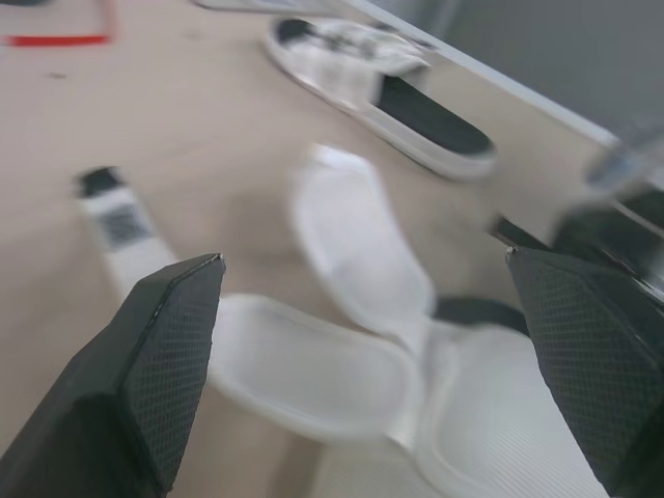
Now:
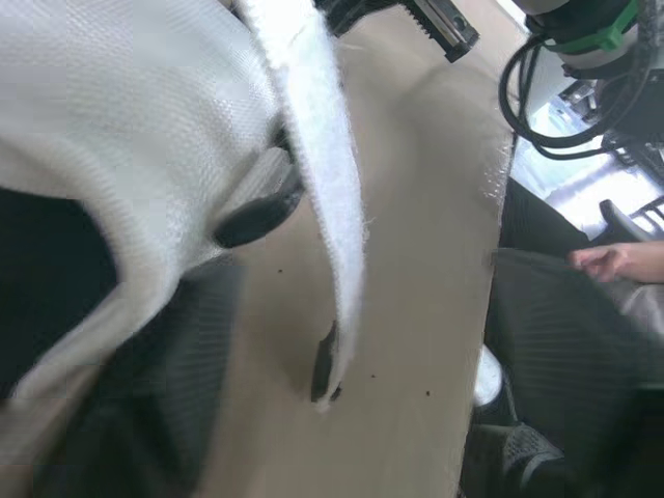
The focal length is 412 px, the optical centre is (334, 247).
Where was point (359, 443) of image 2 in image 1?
out of view
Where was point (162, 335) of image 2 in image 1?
on the gripper
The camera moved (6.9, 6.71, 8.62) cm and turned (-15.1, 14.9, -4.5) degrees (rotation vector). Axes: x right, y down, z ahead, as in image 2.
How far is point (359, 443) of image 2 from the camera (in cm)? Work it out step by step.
In image 1: out of view, so can't triangulate
Estimated depth ≈ 12.6 cm
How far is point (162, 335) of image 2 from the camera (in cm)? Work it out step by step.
In image 1: it moves with the camera, so can't triangulate
Estimated depth ≈ 6.4 cm
